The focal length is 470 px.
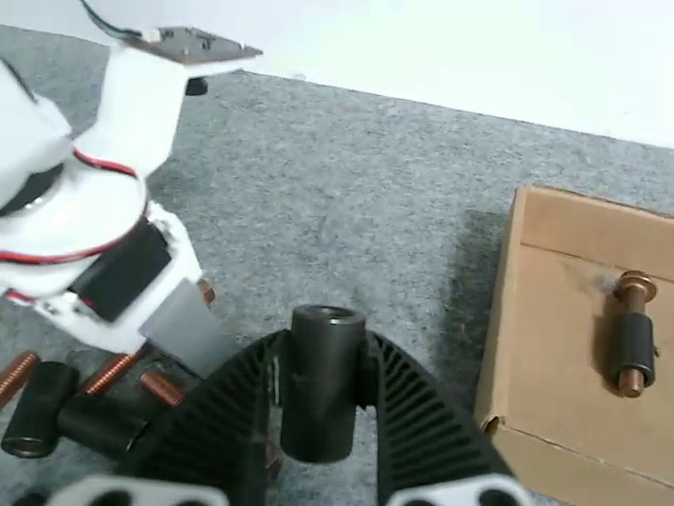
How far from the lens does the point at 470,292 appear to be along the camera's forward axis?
0.840 feet

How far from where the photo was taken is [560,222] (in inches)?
10.56

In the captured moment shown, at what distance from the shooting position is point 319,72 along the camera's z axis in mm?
428

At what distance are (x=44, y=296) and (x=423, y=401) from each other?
0.378 ft

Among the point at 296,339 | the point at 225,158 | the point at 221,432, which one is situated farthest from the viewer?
the point at 225,158

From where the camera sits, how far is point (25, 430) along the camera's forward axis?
0.572 ft

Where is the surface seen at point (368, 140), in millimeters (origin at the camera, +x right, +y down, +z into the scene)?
(15, -87, 367)

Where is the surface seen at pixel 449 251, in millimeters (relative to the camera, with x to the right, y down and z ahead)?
(59, -1, 280)

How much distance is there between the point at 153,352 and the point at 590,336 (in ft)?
0.69

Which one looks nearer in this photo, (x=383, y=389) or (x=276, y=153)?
(x=383, y=389)

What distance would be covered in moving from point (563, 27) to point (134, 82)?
0.32 meters

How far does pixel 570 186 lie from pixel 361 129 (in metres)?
0.16

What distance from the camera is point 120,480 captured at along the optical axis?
71mm

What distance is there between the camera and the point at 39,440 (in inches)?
6.84

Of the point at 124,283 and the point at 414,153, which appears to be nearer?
the point at 124,283

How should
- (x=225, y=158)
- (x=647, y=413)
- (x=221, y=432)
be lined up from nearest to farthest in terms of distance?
(x=221, y=432), (x=647, y=413), (x=225, y=158)

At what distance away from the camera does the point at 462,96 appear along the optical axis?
0.41m

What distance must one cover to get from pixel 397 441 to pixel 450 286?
6.96 inches

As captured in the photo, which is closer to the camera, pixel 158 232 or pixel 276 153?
pixel 158 232

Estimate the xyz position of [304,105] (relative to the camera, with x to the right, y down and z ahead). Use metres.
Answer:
(-0.037, -0.125, 0.402)

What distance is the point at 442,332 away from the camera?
235mm

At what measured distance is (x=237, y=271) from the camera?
0.842 feet

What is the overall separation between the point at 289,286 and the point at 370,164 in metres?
0.13
